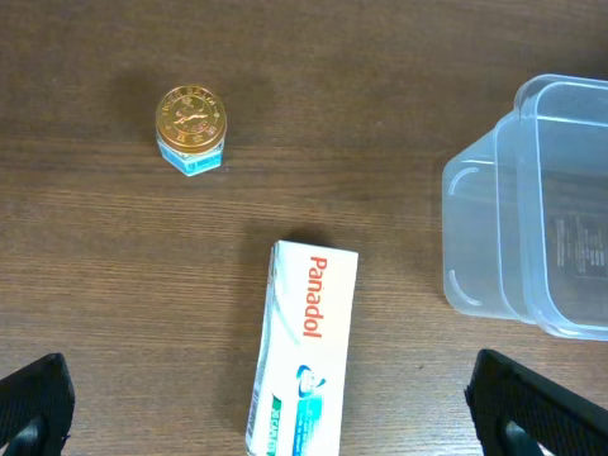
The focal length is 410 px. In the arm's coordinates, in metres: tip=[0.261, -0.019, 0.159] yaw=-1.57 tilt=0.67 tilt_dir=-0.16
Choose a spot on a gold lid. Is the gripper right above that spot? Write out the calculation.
Gold lid: at (190, 113)
Going straight down, the gripper lands at: (239, 336)
Gap right in the image ≈ -0.034 m
Gap up in the image ≈ 0.124 m
Image right, in the arm's axes = (cos(yaw), sin(yaw)) = (cos(-1.57), sin(-1.57)) = (0.001, -1.000)
Image up, in the arm's axes = (-sin(yaw), cos(yaw)) = (1.000, 0.001)
Move = gap right * image right + gap up * image up = -0.034 * (0.001, -1.000) + 0.124 * (1.000, 0.001) = (0.124, 0.034) m
New position = tip + move = (0.261, -0.019) + (0.124, 0.034) = (0.385, 0.015) m
Length of the move = sqrt(0.124^2 + 0.034^2) = 0.129 m
Lined up (within 0.02 m)? 0.129 >= 0.02, so no
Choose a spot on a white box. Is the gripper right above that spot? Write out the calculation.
White box: at (297, 399)
Going straight down, the gripper lands at: (239, 336)
Gap right in the image ≈ 0.031 m
Gap up in the image ≈ -0.033 m
Image right, in the arm's axes = (cos(yaw), sin(yaw)) = (cos(-1.57), sin(-1.57)) = (0.001, -1.000)
Image up, in the arm's axes = (-sin(yaw), cos(yaw)) = (1.000, 0.001)
Move = gap right * image right + gap up * image up = 0.031 * (0.001, -1.000) + (-0.033) * (1.000, 0.001) = (-0.033, -0.031) m
New position = tip + move = (0.261, -0.019) + (-0.033, -0.031) = (0.228, -0.050) m
Length of the move = sqrt((-0.033)^2 + (-0.031)^2) = 0.045 m
Lined up (within 0.02 m)? 0.045 >= 0.02, so no
